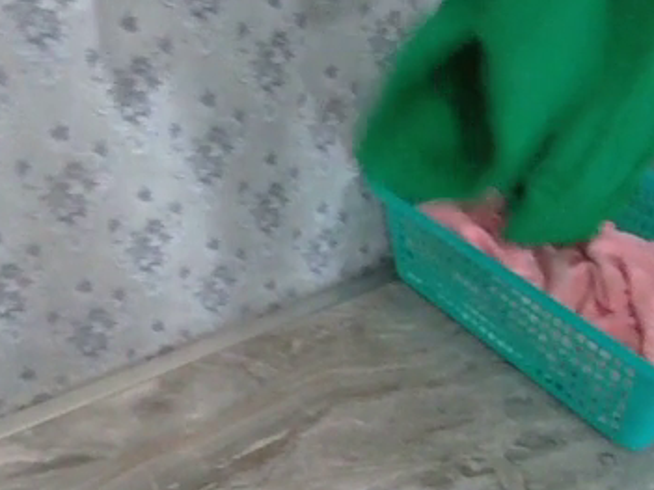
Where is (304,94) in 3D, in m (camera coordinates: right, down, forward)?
(-0.019, -0.122, 0.610)

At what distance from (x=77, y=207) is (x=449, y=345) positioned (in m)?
0.339

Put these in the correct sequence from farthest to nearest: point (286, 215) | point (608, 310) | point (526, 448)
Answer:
point (286, 215)
point (608, 310)
point (526, 448)

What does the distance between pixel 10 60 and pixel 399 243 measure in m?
0.376

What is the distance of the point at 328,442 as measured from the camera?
1.801 feet

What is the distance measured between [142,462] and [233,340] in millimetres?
154

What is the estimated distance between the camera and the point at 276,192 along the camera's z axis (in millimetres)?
638

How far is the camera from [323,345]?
643 millimetres

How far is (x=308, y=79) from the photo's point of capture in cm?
60.4

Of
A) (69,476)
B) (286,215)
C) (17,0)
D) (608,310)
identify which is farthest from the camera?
(286,215)

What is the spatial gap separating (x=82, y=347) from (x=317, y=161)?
0.841ft

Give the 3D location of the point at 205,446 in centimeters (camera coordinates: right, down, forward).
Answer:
(-9.1, 15.1, 53.7)

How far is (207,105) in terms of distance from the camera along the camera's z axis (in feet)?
1.824

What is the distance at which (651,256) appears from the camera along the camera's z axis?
674 millimetres

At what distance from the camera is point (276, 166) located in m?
0.625

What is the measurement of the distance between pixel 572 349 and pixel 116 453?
34.8 centimetres

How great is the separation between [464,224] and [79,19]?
13.59 inches

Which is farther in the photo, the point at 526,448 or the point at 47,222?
the point at 526,448

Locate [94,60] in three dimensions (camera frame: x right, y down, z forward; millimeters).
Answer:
(-155, -122, 486)

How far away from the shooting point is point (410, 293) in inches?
28.22

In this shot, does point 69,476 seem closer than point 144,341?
Yes

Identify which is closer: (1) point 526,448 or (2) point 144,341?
(1) point 526,448

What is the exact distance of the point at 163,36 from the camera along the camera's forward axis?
20.07 inches
